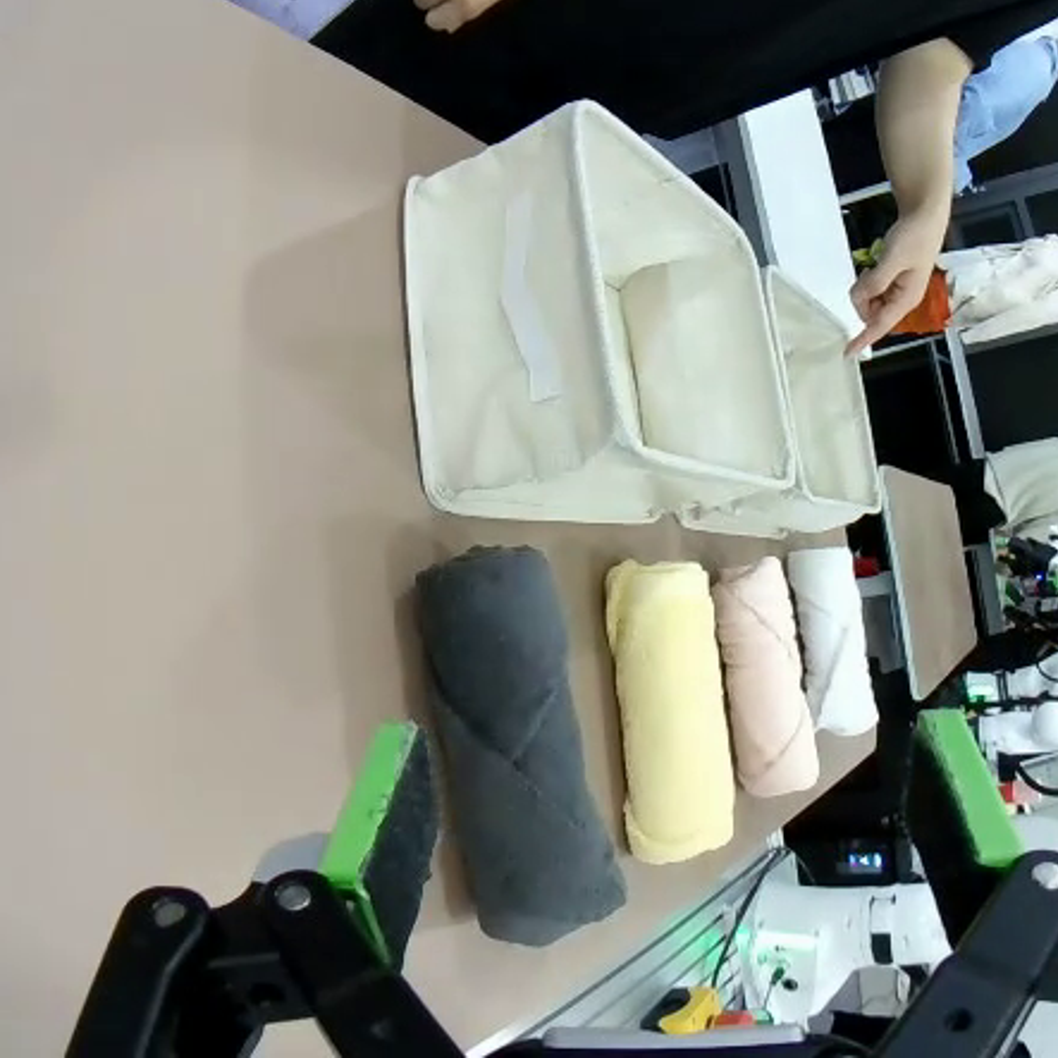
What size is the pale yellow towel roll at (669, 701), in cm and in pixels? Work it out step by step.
Real size ~ 20.8 cm
Opposite edges: (657, 564), (684, 859)
Apparent size = sqrt((684 - 657)**2 + (859 - 564)**2) = 296 px
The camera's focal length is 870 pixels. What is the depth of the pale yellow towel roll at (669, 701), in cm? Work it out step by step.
Distance from the camera = focal length * real size / apparent size = 870 * 20.8 / 296 = 61.1 cm
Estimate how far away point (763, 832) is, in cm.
79.6
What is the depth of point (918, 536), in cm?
234.5
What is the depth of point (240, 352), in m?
0.380
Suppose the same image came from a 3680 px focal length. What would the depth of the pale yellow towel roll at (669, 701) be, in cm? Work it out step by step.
Distance from the camera = focal length * real size / apparent size = 3680 * 20.8 / 296 = 258.6 cm
